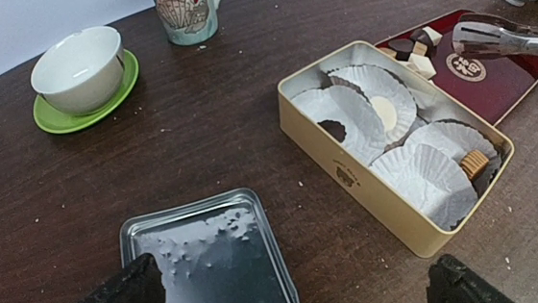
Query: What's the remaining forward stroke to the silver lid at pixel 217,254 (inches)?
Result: 3.8 in
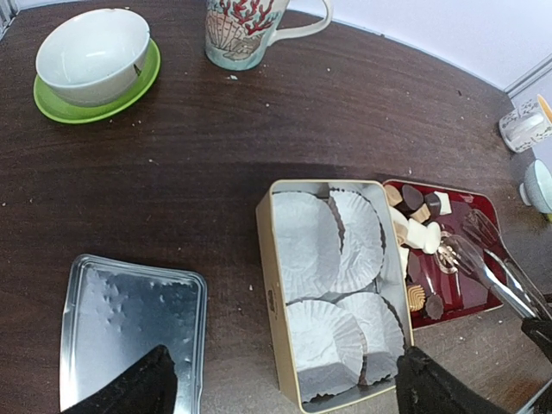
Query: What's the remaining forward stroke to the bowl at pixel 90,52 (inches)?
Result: 8.7 in
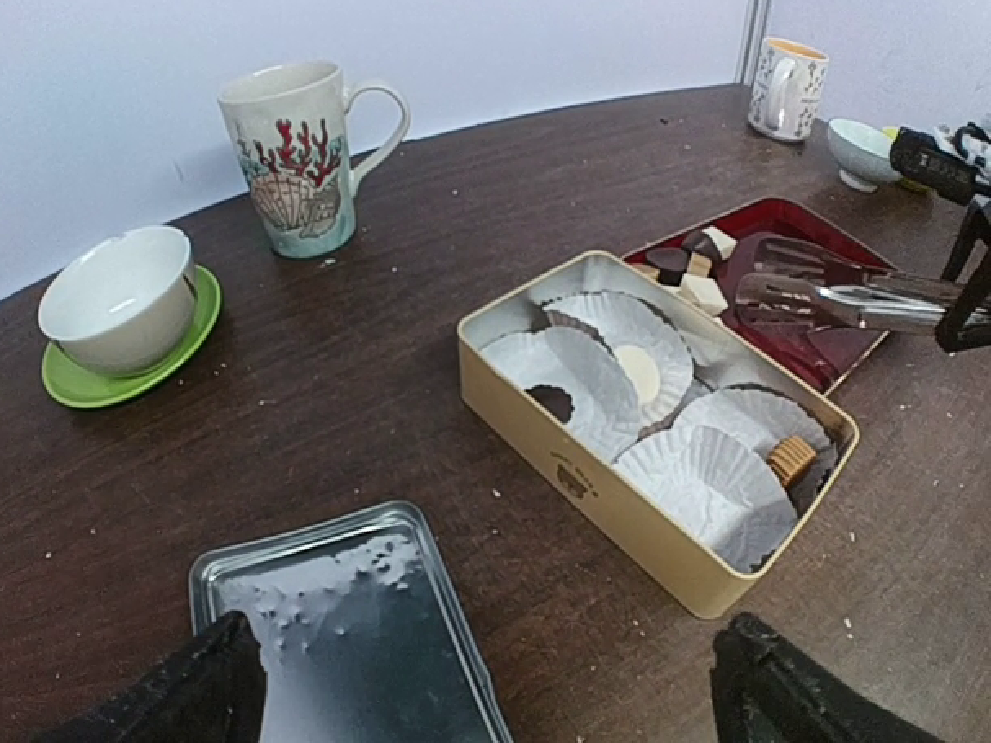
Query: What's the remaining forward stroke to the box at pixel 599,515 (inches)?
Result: 5.3 in
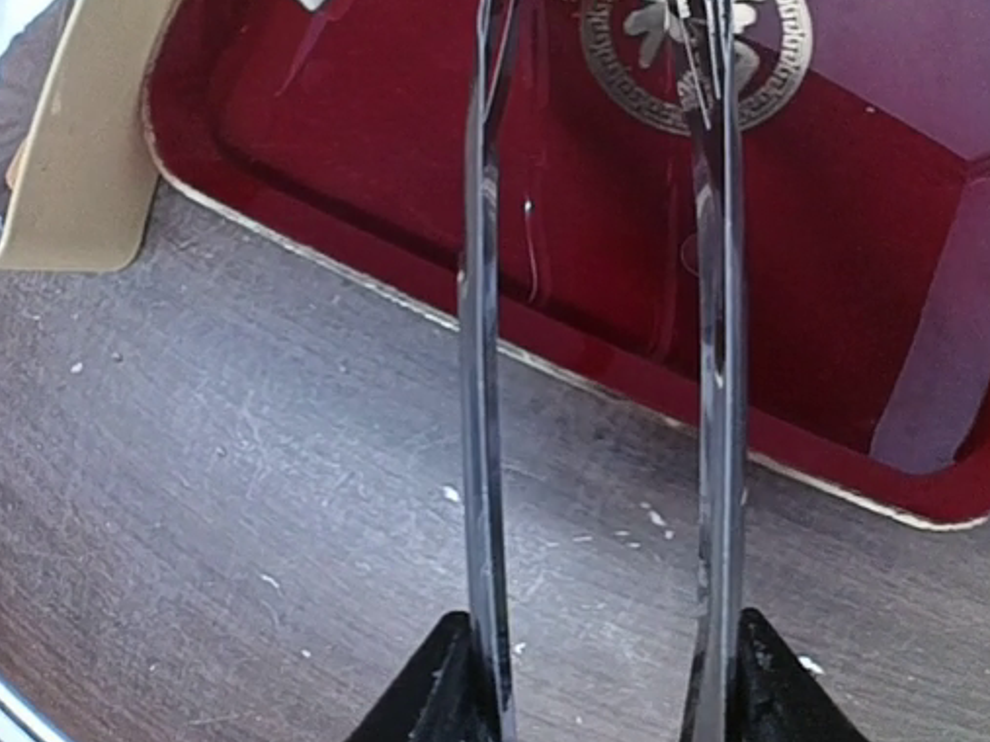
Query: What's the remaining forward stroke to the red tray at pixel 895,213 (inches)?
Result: 3.1 in
